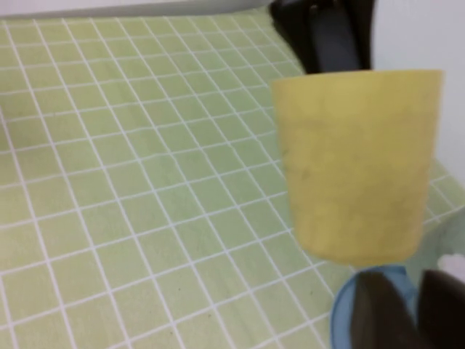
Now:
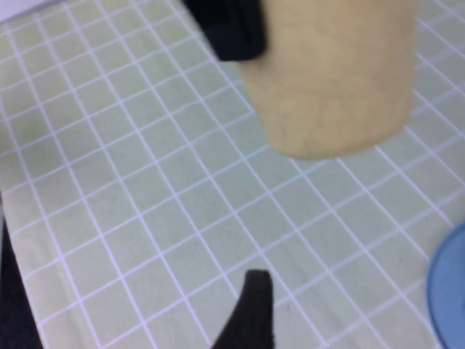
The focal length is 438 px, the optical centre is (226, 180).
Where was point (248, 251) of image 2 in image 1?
[179, 260]
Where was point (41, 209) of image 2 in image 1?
out of view
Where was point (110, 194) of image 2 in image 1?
[52, 184]
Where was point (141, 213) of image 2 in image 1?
[80, 208]
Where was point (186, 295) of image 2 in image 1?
[111, 289]
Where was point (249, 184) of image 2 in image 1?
[189, 204]
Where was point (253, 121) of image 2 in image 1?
[200, 155]
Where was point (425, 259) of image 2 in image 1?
[331, 296]
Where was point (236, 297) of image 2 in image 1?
[162, 299]
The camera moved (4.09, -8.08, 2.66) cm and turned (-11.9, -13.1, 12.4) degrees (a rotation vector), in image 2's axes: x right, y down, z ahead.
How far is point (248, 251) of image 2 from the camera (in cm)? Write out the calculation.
Match in image 1: (179, 260)
Lens distortion: small
Corrected for the turn = (179, 260) rotated by (11.9, 13.1, -12.4) degrees = (287, 166)
Parallax in y = 166 - 251 = -85 px
Pixels from centre = 166 - 180 = -14 px
Depth = (focal length * move down - pixels from centre * move ahead) / parallax = (438 * (-8.08) - (-14) * 2.66) / (-85) = (-3539.04 - (-37.24)) / (-85) = -3501.8 / (-85) = 41.2 cm
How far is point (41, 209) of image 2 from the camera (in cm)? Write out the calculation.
Match in image 1: out of view, so can't triangulate
Estimated depth: about 45.4 cm
